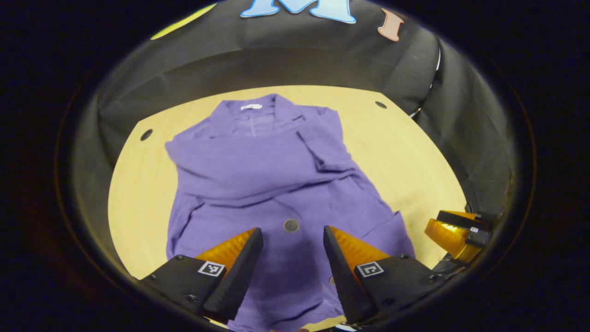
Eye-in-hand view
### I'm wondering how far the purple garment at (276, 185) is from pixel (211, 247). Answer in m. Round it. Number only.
0.14

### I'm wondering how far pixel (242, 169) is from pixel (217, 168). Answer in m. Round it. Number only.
0.04

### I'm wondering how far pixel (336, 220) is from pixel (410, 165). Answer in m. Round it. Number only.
0.29

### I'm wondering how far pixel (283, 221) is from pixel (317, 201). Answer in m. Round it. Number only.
0.06

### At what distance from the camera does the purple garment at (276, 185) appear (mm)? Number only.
194

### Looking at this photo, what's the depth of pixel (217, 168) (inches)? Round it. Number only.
8

